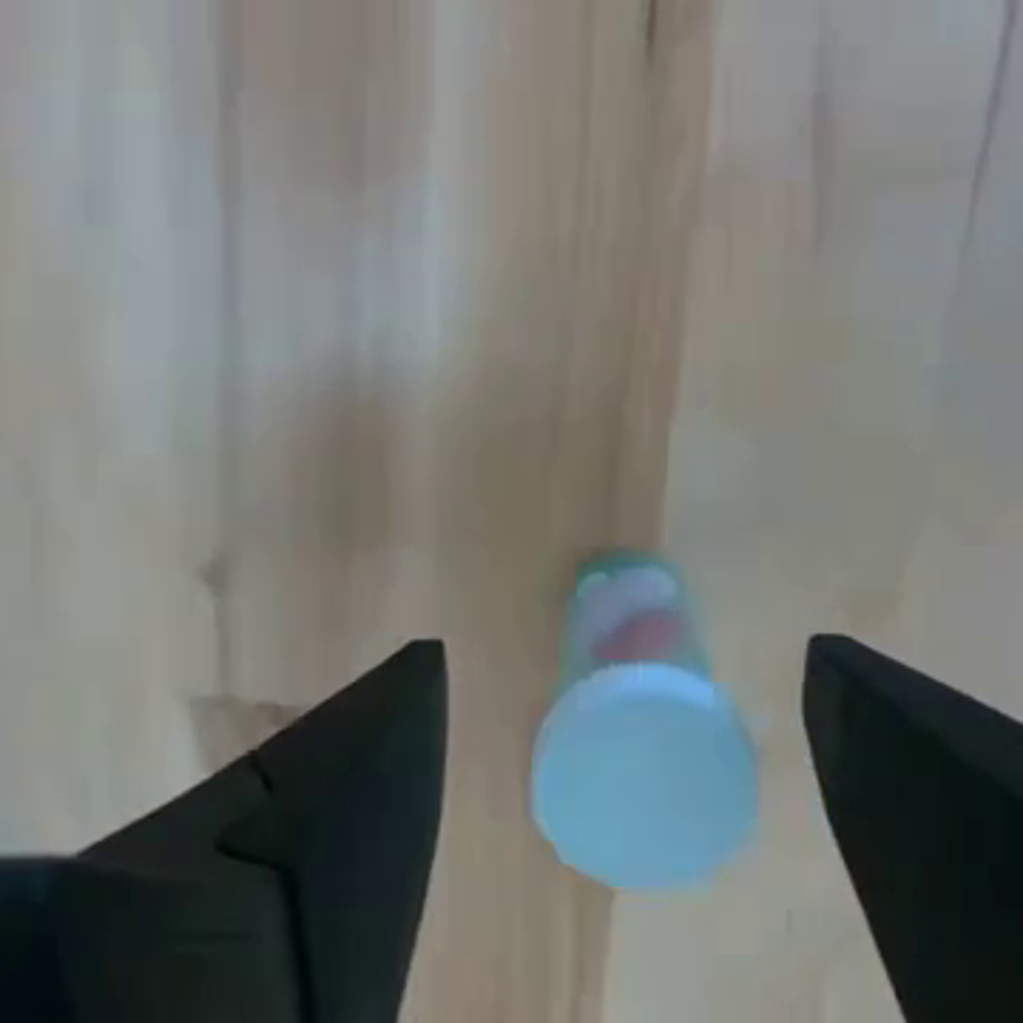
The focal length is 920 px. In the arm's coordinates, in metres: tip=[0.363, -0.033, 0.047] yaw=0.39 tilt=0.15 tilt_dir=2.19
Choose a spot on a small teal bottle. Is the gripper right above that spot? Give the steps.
Small teal bottle: pixel (635, 745)
Spot straight below the gripper: (625, 680)
Offset right in the picture ≈ 0.000 m
Offset up in the picture ≈ -0.004 m
Picture right, in the arm's axes = (cos(yaw), sin(yaw)) = (cos(0.39), sin(0.39)) = (0.925, 0.380)
Picture up, in the arm's axes = (-sin(yaw), cos(yaw)) = (-0.380, 0.925)
Move = offset right × picture right + offset up × picture up = 0.000 × (0.925, 0.380) + (-0.004) × (-0.380, 0.925) = (0.002, -0.004) m
New position = tip + move = (0.363, -0.033) + (0.002, -0.004) = (0.365, -0.037) m
Length of the move = √(0.002² + (-0.004)²) = 0.004 m
Lined up (within 0.02 m)? 0.004 < 0.02, so yes
